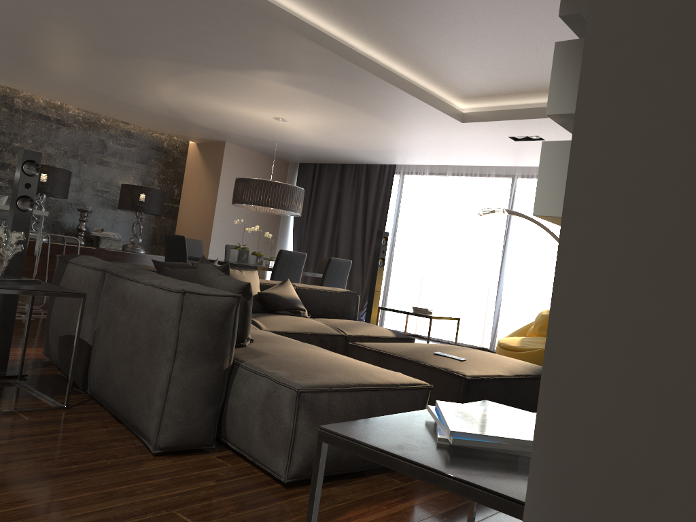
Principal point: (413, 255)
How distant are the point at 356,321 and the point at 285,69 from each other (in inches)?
89.6

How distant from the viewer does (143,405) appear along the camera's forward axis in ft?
8.11

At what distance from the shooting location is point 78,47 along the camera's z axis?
5.40 meters

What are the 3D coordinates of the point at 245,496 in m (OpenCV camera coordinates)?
(-0.60, 0.86, 2.13)

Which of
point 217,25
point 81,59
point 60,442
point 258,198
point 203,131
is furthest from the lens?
point 203,131

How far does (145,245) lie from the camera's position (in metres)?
9.07

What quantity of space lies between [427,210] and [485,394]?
5976mm

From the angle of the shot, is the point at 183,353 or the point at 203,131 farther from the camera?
the point at 203,131

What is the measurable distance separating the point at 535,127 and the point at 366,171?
4.05m

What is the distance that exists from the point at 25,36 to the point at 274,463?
4981 millimetres

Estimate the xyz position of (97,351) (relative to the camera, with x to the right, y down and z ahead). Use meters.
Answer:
(-1.55, 0.47, 2.93)

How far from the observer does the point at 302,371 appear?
2.49 metres

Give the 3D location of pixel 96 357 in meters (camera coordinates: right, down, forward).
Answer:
(-1.55, 0.50, 2.93)

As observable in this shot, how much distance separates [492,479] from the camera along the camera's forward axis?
35.7 inches

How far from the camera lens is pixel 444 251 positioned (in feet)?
28.9

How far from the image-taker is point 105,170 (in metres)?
8.52

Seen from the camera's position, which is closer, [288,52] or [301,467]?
[301,467]

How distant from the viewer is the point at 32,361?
3.79 m

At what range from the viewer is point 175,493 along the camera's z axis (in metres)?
2.07

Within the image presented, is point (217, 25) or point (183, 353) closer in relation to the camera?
point (183, 353)

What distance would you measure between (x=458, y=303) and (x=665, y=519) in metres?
8.07

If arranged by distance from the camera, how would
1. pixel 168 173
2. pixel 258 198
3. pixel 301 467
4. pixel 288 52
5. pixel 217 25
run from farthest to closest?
pixel 168 173 > pixel 258 198 > pixel 288 52 > pixel 217 25 > pixel 301 467

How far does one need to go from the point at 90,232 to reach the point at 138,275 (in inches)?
235
